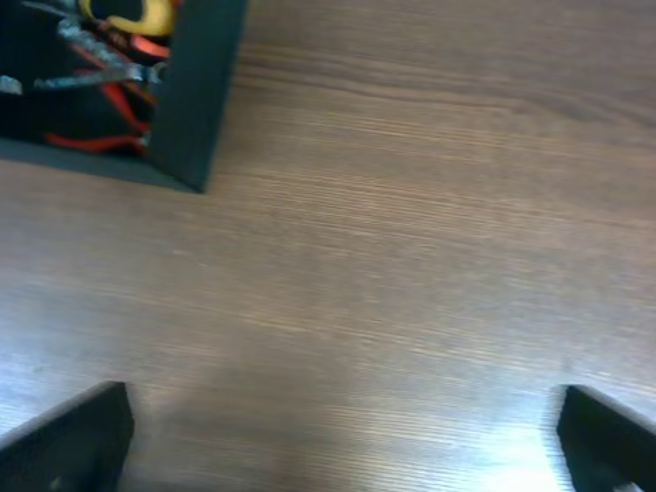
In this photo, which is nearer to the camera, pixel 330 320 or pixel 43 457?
pixel 43 457

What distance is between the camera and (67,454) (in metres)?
0.071

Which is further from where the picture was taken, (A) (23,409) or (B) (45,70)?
(B) (45,70)

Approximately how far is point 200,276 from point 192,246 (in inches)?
0.92

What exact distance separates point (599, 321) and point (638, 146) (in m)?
0.129

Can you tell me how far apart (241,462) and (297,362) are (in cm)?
8.0

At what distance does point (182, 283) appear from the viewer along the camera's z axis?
333mm

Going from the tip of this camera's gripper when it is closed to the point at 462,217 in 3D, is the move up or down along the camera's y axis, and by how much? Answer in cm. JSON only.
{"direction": "up", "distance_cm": 5.5}

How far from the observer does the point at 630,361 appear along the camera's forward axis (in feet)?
0.967

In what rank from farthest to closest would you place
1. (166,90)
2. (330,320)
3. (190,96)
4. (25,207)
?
(25,207)
(330,320)
(190,96)
(166,90)

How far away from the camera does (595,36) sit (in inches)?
12.58

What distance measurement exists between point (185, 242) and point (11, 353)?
0.510ft

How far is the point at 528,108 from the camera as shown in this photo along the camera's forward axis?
0.319 meters

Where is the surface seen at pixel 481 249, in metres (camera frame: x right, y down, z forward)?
(0.110, 0.002, 0.312)

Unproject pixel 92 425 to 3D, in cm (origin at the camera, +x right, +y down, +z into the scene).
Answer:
(-4.0, 3.1, 7.7)

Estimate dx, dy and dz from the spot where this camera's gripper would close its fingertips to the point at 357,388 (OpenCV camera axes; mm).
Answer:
(18, 66, 217)

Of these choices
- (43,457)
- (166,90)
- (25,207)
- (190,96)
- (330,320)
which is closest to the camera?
(43,457)

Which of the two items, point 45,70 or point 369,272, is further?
point 45,70

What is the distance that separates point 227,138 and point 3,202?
7.27 inches

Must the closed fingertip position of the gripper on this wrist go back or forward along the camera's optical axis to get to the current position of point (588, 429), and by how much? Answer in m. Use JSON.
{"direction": "back", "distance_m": 0.018}

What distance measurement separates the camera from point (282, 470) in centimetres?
31.2

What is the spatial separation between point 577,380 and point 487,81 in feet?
0.733

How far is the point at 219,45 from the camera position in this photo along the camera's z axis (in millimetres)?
317

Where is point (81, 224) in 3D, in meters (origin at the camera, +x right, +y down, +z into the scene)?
(-0.189, -0.016, 0.345)

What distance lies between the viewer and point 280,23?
346 millimetres

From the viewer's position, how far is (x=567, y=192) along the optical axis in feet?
1.017

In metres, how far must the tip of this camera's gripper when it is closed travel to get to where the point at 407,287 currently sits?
0.227
